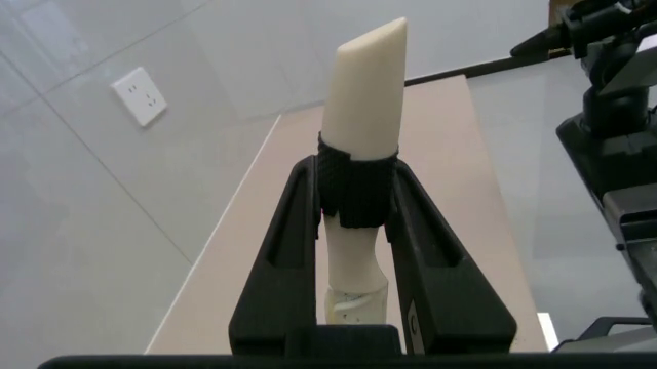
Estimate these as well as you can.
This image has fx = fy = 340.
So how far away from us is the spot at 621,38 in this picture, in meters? 0.488 m from the camera.
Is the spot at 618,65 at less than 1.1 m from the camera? Yes.
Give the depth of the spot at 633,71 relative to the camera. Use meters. Approximately 0.499 m.
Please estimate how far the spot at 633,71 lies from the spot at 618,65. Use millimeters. Estimated: 25 mm.
